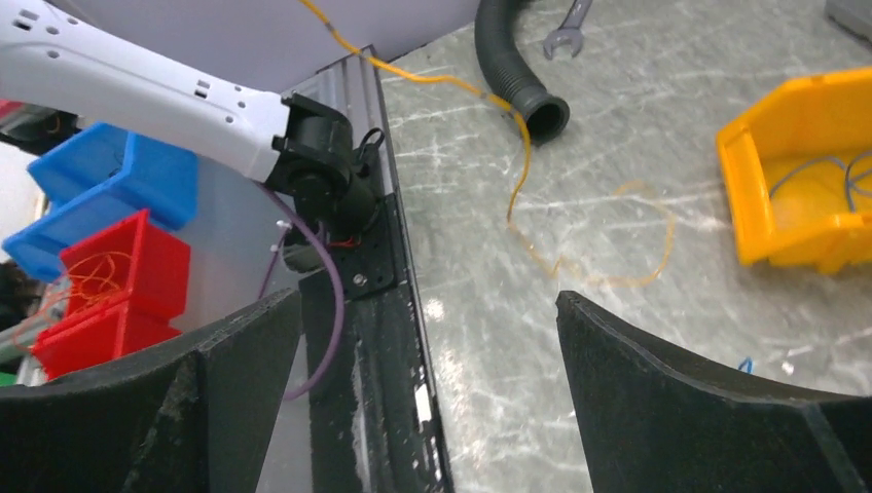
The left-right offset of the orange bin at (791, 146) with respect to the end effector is 286 mm to the right.
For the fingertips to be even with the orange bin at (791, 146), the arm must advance 210 mm.
